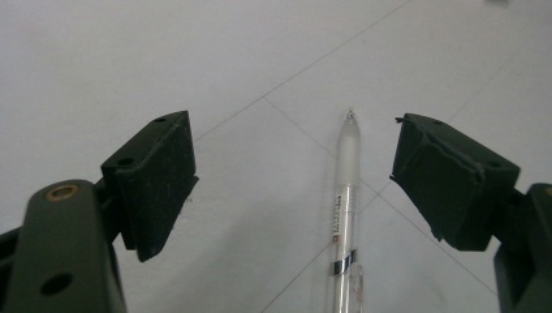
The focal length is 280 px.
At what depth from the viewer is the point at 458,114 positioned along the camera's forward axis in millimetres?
177

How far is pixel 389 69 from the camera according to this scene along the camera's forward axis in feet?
0.649

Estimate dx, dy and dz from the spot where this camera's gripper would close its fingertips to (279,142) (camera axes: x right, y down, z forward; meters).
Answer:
(-0.003, -0.003, 0.059)

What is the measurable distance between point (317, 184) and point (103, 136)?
5.10 inches

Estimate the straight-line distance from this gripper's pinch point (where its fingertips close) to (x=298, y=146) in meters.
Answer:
0.058

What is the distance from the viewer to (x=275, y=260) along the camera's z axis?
132 millimetres

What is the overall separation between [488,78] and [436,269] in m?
0.142

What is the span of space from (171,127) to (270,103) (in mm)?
100

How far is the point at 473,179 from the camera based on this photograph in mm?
70

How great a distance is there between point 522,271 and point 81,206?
100 mm

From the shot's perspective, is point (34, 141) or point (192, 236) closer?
point (192, 236)

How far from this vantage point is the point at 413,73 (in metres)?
0.195

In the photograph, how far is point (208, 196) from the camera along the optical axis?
0.149 meters

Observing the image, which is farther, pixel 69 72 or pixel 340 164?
pixel 69 72

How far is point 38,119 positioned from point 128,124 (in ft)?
0.190

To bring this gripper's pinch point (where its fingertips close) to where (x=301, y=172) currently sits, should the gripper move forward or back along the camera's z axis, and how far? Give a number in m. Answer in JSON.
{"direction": "forward", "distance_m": 0.048}

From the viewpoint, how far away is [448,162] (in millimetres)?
77

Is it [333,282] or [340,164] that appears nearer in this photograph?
[333,282]

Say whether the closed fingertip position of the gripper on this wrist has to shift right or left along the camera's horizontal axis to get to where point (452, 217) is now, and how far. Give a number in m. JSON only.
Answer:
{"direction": "right", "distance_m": 0.044}

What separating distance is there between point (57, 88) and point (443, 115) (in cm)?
25.4

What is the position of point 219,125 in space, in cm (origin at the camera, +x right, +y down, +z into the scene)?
(-3.5, -1.9, 17.3)

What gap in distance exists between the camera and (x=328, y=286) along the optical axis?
12.6cm

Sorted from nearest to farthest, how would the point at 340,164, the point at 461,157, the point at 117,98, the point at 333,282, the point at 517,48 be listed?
the point at 461,157 < the point at 333,282 < the point at 340,164 < the point at 117,98 < the point at 517,48

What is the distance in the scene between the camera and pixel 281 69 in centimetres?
19.9

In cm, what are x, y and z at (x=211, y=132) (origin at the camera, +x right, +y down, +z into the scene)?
(-3.9, -1.5, 17.0)

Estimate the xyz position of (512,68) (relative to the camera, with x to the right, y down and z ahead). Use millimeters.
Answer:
(167, -62, 198)

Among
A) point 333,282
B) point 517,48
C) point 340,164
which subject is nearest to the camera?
point 333,282
